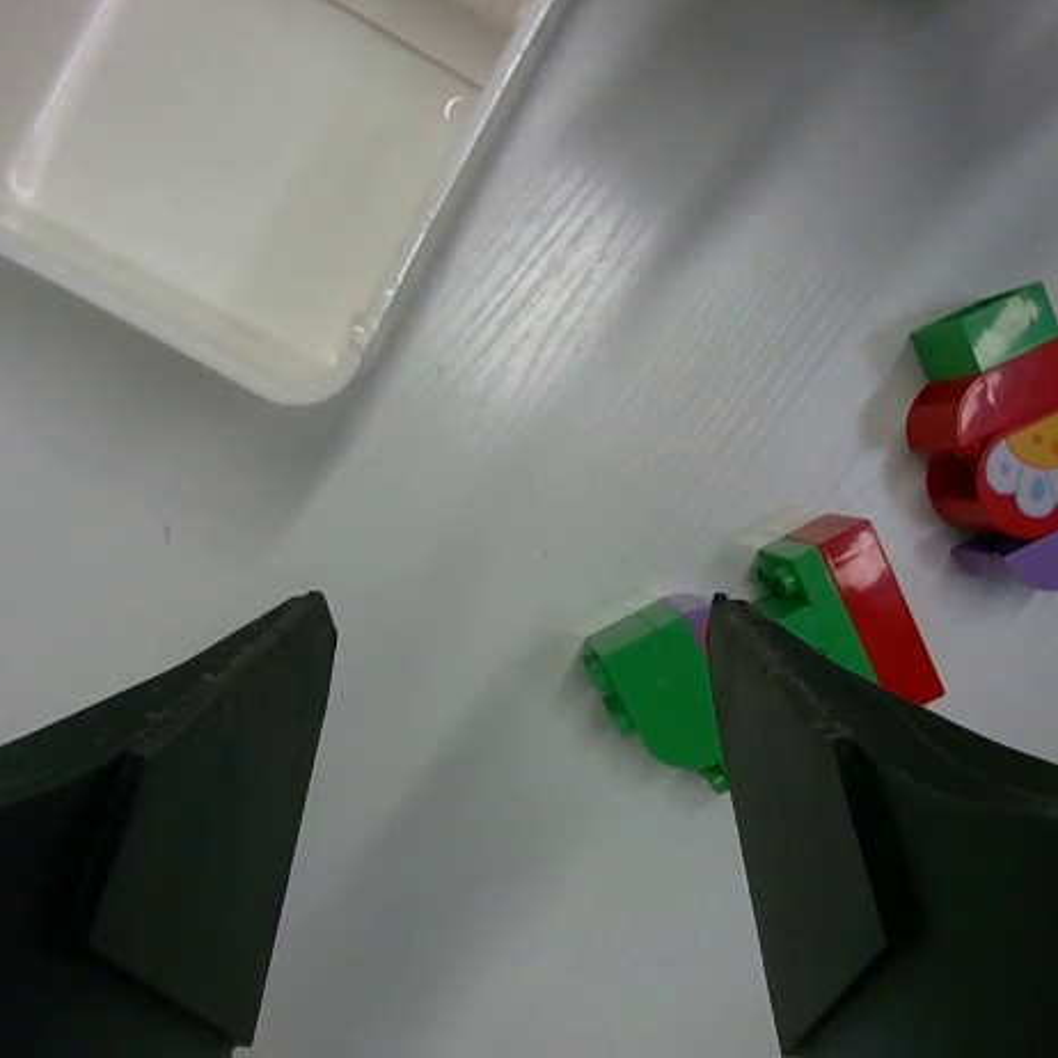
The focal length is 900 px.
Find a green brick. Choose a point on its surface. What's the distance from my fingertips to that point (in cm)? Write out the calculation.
Where the fingertips would meet: pixel (515, 621), depth ≈ 14.9 cm
Green brick: pixel (1013, 324), depth ≈ 28.5 cm
Ahead = object depth − fingertip depth = 28.5 − 14.9 = 13.6 cm
Right of the fingertips ≈ 15.3 cm
Down from the fingertips ≈ -7.8 cm
Straight-line distance = √(ahead² + right² + down²) = √(13.6² + 15.3² + (-7.8)²) = 21.9 cm
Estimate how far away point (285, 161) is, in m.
0.284
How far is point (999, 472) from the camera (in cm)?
28.7
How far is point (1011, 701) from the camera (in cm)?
32.5
